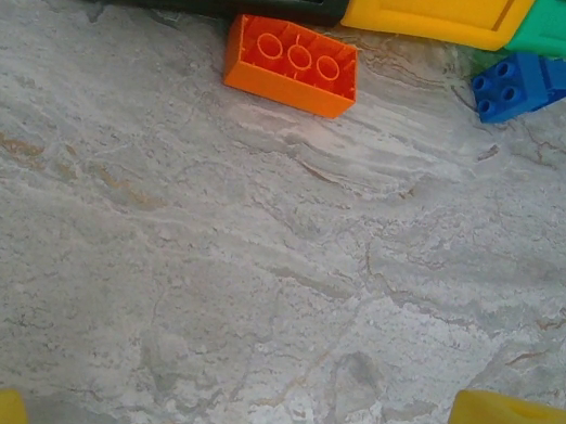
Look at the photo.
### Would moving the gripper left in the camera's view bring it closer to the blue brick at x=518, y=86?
no

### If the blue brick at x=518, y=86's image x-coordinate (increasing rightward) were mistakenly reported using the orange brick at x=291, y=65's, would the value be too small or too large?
too small

